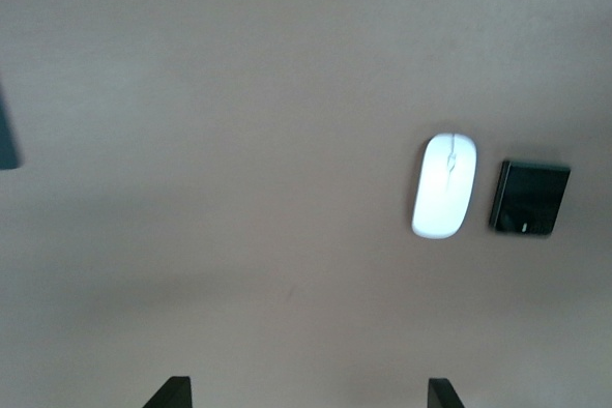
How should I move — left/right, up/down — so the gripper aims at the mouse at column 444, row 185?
You'd go 5 inches right and 4 inches up.
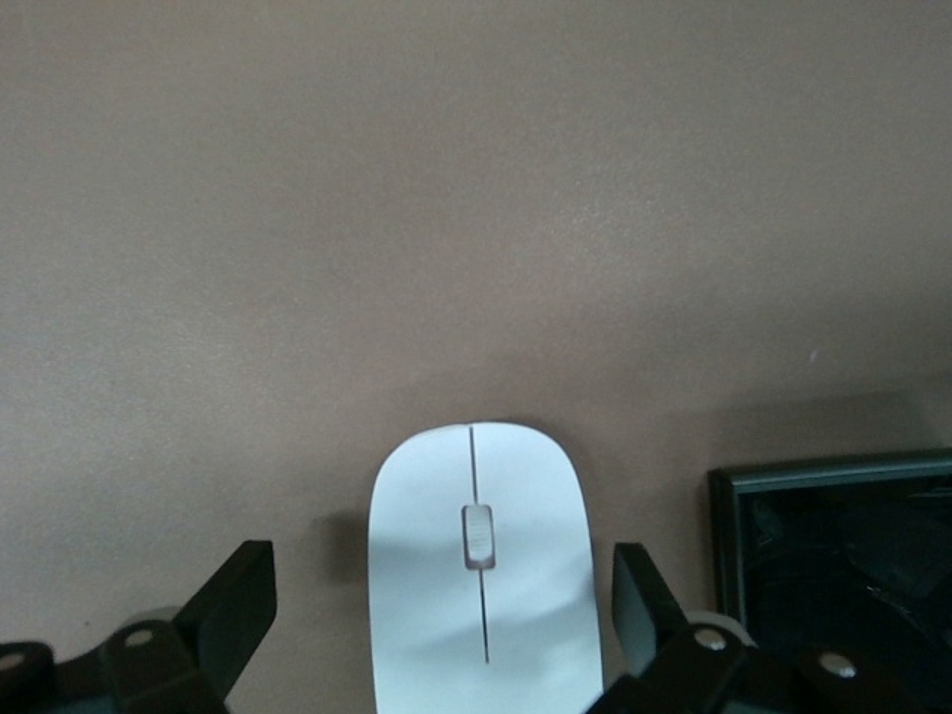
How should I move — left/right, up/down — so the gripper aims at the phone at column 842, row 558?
You'd go 4 inches right and 0 inches up.
